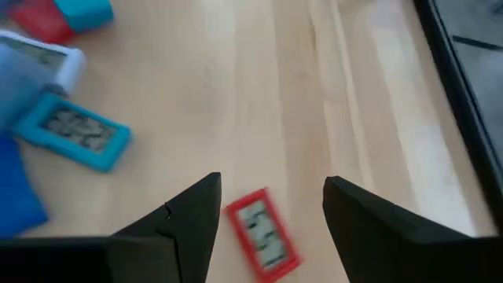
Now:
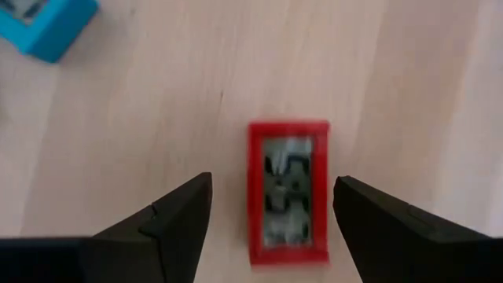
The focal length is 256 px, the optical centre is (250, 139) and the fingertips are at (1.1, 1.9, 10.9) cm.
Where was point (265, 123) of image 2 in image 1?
[236, 200]
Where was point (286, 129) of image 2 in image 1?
[248, 199]
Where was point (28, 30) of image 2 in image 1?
[101, 156]
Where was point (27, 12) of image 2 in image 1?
[97, 147]
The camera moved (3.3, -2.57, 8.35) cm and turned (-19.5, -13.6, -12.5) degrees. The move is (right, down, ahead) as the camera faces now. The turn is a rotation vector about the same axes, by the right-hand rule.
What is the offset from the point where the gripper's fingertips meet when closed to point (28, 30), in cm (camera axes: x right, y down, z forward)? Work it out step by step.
In image 1: (101, 156)
Lens distortion: small
Without the rotation = (101, 156) rotated by (19.5, 13.6, 12.5) degrees = (177, 45)
Parallax in x = 177 - 28 = 149 px
Pixels from centre = 177 - 250 = -73 px
Depth = (focal length * move right - pixels from centre * move ahead) / parallax = (256 * 3.3 - (-73) * 8.35) / 149 = (844.8 - (-609.55)) / 149 = 1454.35 / 149 = 9.8 cm
Right of the camera = (x - centre x) * depth / focal length = (28 - 250) * 9.8 / 256 = -8.5 cm
Down from the camera = (y - centre y) * depth / focal length = (30 - 139) * 9.8 / 256 = -4.2 cm
Offset = (right, down, depth) - fingertips = (-8.5, -4.2, 9.8) - (1.1, 1.9, 10.9) = (-9.6, -6.1, -1.1) cm
Between the fingers? no
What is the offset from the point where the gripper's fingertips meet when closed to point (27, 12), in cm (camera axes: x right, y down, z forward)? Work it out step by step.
In image 1: (97, 147)
Lens distortion: small
Without the rotation = (97, 147) rotated by (19.5, 13.6, 12.5) degrees = (174, 35)
Parallax in x = 174 - 27 = 147 px
Pixels from centre = 174 - 250 = -76 px
Depth = (focal length * move right - pixels from centre * move ahead) / parallax = (256 * 3.3 - (-76) * 8.35) / 147 = (844.8 - (-634.6)) / 147 = 1479.4 / 147 = 10.1 cm
Right of the camera = (x - centre x) * depth / focal length = (27 - 250) * 10.1 / 256 = -8.8 cm
Down from the camera = (y - centre y) * depth / focal length = (12 - 139) * 10.1 / 256 = -5.0 cm
Offset = (right, down, depth) - fingertips = (-8.8, -5.0, 10.1) - (1.1, 1.9, 10.9) = (-9.9, -6.9, -0.8) cm
Between the fingers? no
